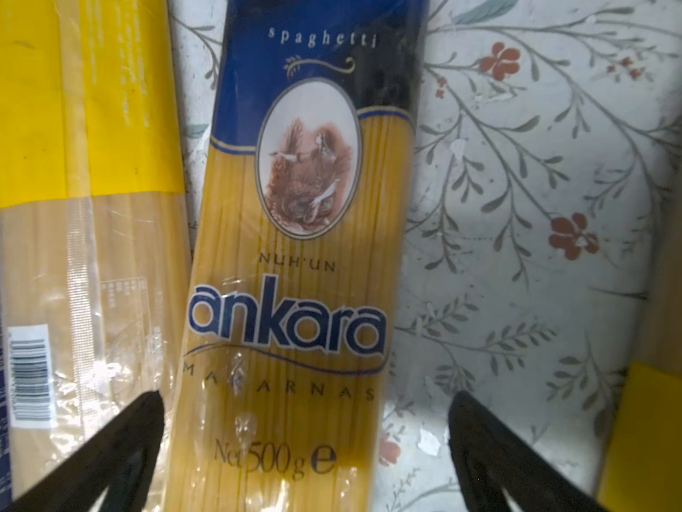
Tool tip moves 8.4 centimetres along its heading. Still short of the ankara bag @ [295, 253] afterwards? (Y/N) N
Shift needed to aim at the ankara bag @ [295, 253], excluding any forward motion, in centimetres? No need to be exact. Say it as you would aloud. zero centimetres left, three centimetres up
